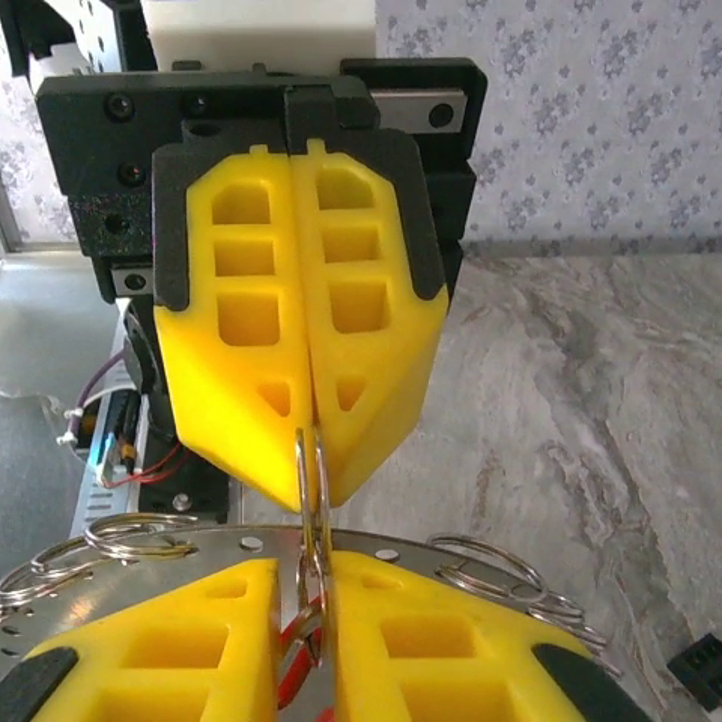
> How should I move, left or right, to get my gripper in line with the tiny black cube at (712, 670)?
right
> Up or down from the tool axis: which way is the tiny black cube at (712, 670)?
down
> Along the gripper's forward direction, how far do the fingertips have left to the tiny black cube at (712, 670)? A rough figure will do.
7 inches
